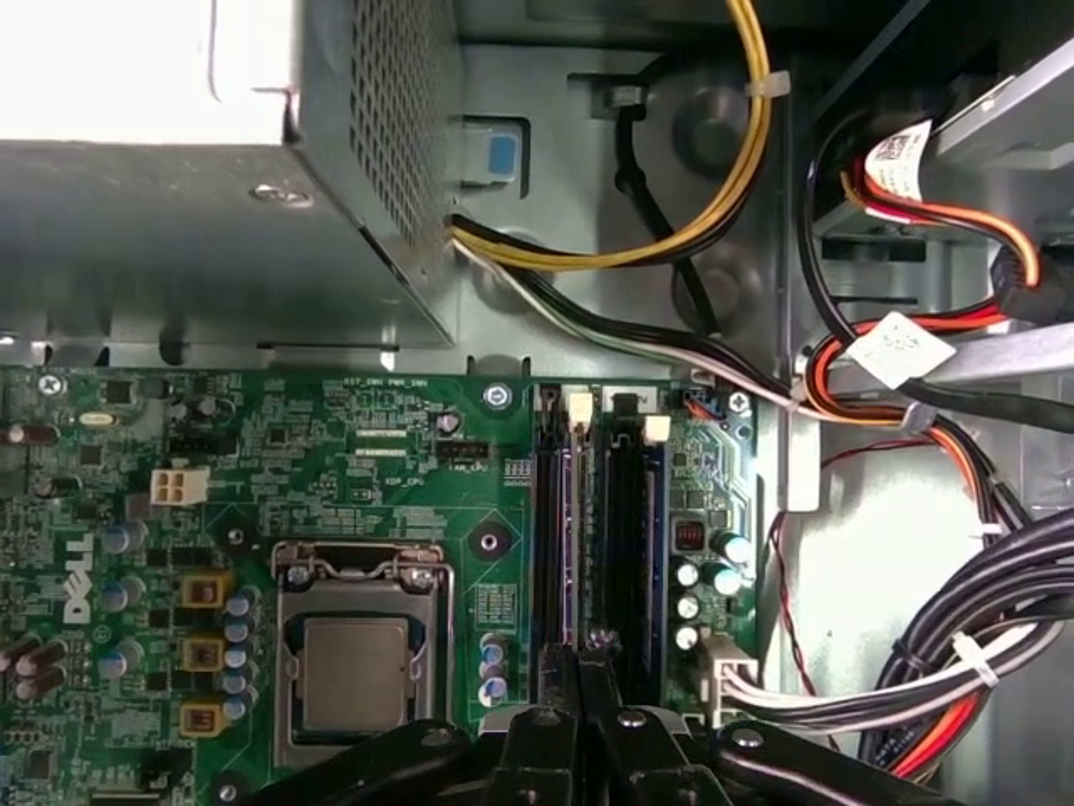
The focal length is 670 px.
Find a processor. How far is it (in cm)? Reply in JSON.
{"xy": [356, 674], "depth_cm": 19.0}
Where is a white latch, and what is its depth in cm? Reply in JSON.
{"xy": [583, 405], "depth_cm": 18.4}
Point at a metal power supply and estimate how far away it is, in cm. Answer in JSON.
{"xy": [203, 187], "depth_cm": 6.9}
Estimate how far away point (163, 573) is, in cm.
19.5
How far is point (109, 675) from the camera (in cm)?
19.1
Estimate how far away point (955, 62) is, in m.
0.138
